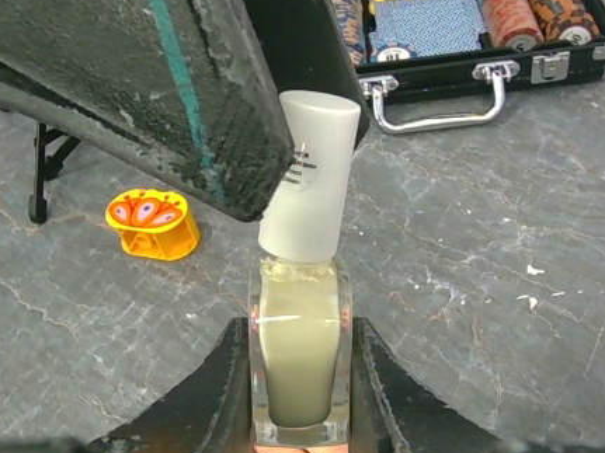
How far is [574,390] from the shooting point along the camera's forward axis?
0.330 metres

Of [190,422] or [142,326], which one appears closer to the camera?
[190,422]

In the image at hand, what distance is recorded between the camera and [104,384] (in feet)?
1.252

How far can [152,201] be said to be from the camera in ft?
1.452

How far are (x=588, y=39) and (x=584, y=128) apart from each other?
0.259 ft

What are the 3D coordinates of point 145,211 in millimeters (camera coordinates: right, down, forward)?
(-112, -11, 437)

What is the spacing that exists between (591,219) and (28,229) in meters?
0.426

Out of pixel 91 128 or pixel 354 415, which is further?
pixel 354 415

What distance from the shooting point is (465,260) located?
1.319 feet

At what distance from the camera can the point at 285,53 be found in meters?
0.134

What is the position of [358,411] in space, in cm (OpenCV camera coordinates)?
(1.0, 3.2, 10.4)

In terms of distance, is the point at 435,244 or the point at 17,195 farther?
the point at 17,195

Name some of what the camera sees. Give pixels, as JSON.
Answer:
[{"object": "clear glass bottle", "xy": [298, 372]}]

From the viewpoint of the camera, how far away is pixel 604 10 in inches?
19.78

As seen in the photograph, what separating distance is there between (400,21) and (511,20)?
9.9cm

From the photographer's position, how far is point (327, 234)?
119 mm

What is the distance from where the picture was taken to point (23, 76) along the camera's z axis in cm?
8.6

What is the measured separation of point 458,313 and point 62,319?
27.0 cm
